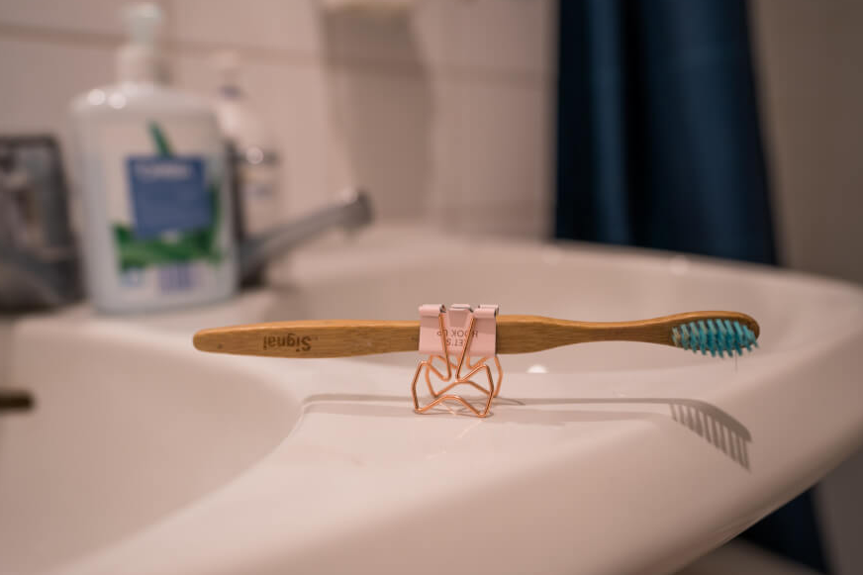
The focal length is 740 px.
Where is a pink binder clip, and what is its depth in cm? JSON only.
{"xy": [461, 349], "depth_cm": 25.9}
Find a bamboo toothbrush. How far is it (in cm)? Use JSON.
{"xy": [507, 335], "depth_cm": 25.8}
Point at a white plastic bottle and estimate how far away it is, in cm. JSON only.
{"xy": [150, 185], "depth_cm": 42.2}
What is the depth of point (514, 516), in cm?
21.3
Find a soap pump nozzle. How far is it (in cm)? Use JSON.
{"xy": [141, 44], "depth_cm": 43.3}
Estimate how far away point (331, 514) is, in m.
0.203
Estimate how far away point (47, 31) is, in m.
0.544
